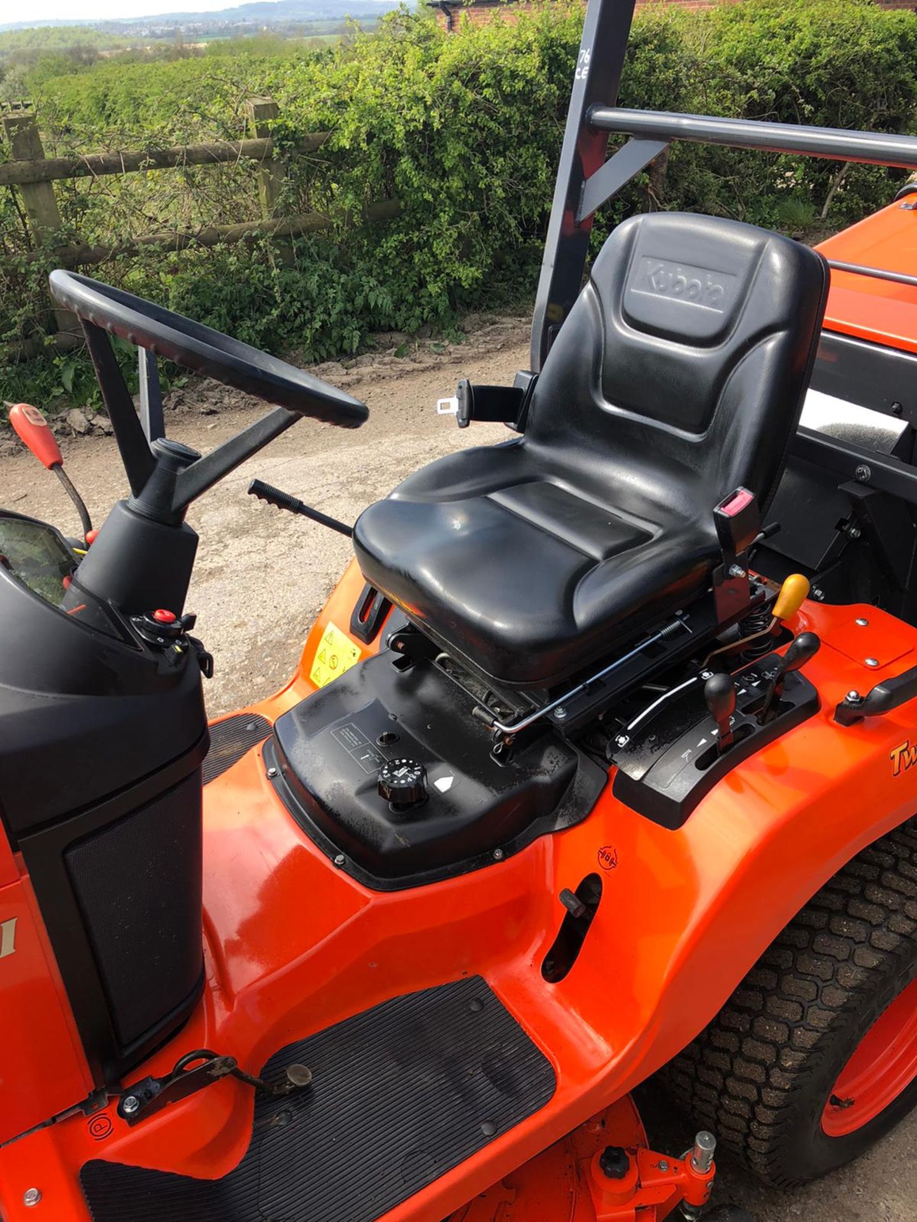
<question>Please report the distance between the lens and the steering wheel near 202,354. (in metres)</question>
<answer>1.42 m</answer>
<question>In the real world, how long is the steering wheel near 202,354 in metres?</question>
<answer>0.33 m</answer>
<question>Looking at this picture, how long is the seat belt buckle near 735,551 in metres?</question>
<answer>0.17 m</answer>
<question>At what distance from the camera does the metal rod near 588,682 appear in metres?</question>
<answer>1.85 m</answer>
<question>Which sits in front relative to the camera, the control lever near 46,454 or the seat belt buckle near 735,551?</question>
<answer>the control lever</answer>
